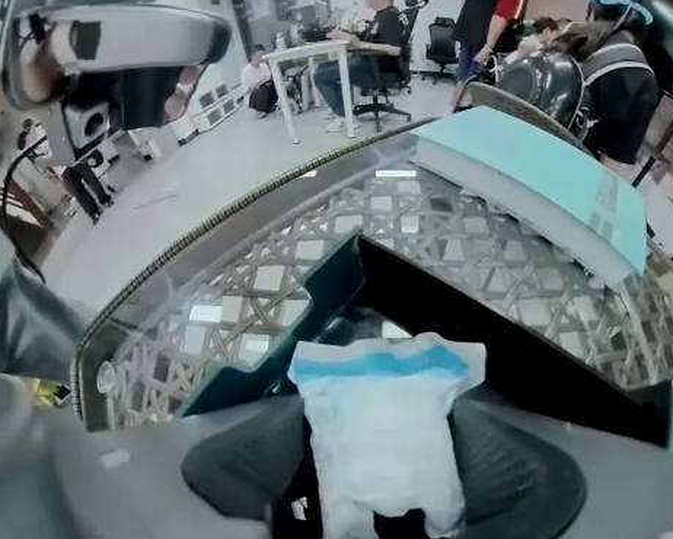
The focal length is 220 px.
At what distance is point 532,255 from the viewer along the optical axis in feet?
0.493

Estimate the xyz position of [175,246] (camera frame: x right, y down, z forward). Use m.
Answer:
(-0.171, -0.027, 0.217)

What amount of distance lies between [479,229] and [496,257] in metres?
0.033

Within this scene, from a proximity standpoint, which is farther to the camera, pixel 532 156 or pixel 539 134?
pixel 539 134

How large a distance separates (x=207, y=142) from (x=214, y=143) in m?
0.224

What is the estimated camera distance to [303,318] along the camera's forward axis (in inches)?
4.46

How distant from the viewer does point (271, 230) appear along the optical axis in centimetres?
21.4

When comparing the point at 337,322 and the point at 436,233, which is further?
the point at 436,233

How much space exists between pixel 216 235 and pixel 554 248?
0.331 meters

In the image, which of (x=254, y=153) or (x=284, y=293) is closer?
(x=284, y=293)

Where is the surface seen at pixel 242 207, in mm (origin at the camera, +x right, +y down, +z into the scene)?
(-100, -66, 231)

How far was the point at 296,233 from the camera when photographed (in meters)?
0.208

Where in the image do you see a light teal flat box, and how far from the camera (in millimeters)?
[535, 175], 145 millimeters

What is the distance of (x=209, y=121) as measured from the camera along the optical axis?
9.019 feet

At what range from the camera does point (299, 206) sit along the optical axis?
0.227 metres

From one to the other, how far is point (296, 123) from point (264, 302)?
258.1 centimetres

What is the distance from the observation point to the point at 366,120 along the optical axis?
196.9 cm

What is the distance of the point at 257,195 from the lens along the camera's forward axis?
0.773 ft

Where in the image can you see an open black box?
(535, 350)
